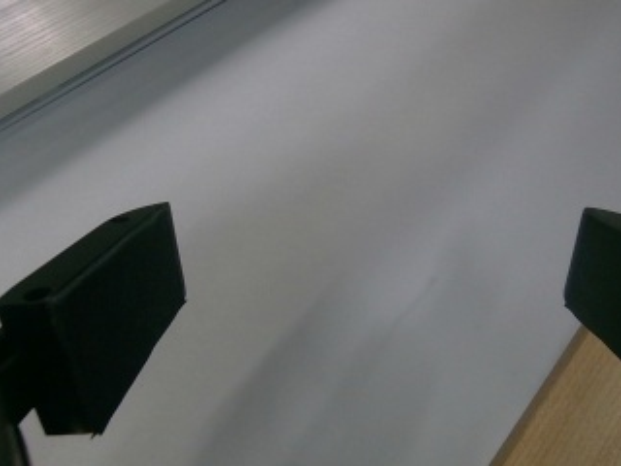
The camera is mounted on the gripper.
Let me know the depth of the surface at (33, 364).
2.6 inches.
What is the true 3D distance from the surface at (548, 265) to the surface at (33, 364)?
5.8 inches.
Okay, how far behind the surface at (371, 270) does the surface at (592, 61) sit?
1.9 inches.
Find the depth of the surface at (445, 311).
5.4 inches.
